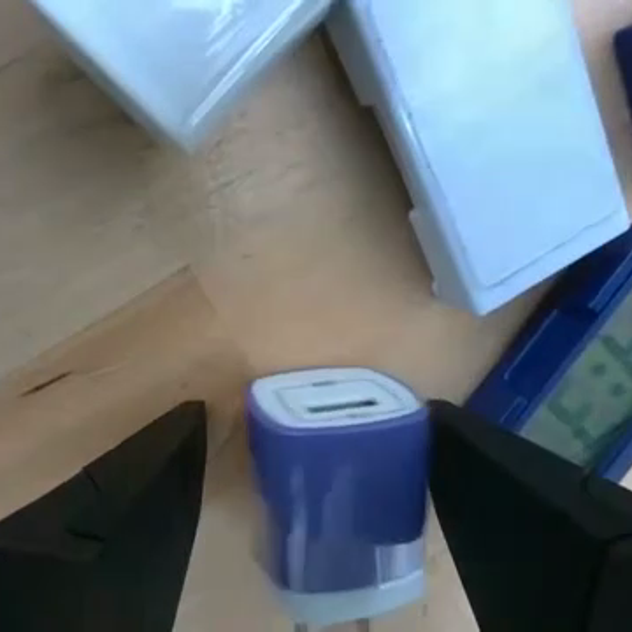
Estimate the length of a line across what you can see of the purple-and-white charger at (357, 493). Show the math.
Actual span ~ 2.7 cm
Endpoints: (260, 502), (427, 487)
Span in the image = sqrt((427 - 260)**2 + (502 - 487)**2) = 168 px
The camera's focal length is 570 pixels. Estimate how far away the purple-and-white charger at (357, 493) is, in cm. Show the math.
Depth = focal length * actual span / span in the image = 570 * 2.7 / 168 = 9.2 cm
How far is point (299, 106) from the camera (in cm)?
9.8
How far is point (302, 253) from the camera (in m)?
0.104
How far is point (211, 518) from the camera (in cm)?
11.4
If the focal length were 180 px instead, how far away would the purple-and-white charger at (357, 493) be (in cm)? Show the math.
Depth = focal length * actual span / span in the image = 180 * 2.7 / 168 = 2.9 cm
